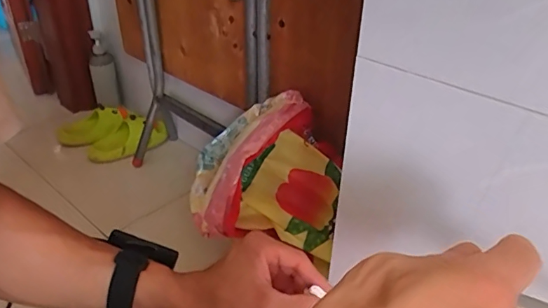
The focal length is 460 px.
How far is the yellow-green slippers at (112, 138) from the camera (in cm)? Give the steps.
Edges: (56, 135), (167, 136)
True size ~ 32.0 cm
Size in the image = sqrt((167 - 56)**2 + (136 - 135)**2) = 111 px
Distance = focal length * true size / size in the image = 460 * 32.0 / 111 = 132.6 cm
